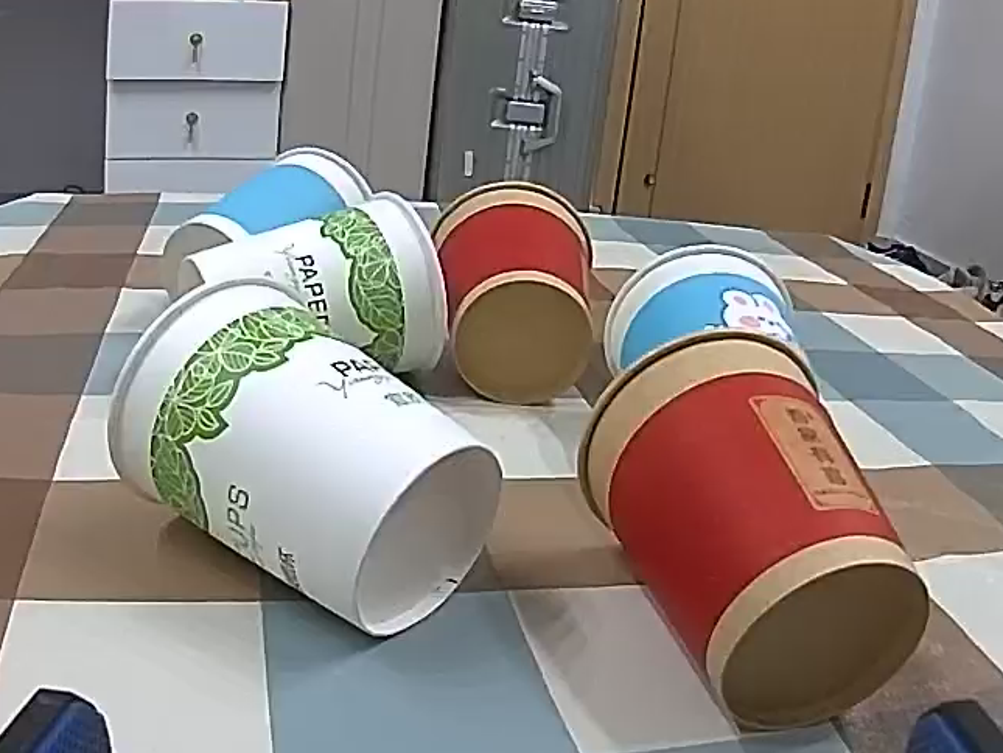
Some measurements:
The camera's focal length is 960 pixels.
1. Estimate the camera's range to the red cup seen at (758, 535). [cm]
22.8
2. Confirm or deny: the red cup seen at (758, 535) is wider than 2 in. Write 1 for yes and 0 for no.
1
